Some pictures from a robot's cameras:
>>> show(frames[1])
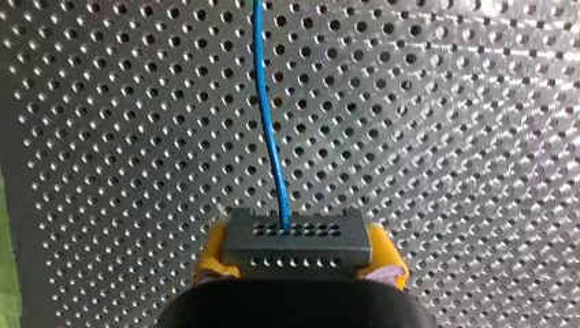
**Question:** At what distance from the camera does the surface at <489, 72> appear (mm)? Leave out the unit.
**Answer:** 318

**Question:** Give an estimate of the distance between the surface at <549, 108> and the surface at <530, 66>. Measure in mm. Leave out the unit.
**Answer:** 39

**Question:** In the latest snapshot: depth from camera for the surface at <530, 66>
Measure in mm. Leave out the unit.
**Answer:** 315

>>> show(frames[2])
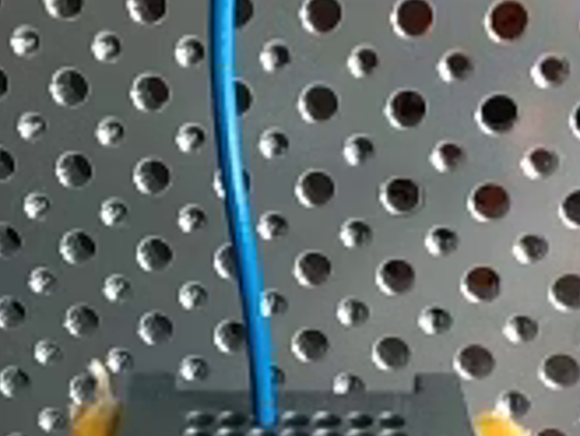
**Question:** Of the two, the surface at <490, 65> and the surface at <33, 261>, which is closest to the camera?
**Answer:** surface at <490, 65>

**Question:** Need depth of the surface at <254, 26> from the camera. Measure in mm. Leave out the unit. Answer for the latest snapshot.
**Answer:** 241

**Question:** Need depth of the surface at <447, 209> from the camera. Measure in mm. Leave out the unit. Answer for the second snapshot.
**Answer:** 245

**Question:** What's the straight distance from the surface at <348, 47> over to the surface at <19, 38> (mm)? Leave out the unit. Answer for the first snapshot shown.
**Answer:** 254

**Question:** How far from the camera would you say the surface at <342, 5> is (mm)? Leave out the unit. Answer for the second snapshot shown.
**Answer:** 236

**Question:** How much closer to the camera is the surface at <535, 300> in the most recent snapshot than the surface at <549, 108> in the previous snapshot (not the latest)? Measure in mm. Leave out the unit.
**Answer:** 79

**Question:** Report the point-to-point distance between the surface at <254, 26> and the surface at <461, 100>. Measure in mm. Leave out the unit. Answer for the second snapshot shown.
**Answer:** 49

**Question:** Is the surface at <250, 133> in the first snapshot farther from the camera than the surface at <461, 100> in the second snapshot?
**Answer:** Yes.

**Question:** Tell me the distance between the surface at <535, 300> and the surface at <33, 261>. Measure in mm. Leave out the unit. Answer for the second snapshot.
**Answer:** 125

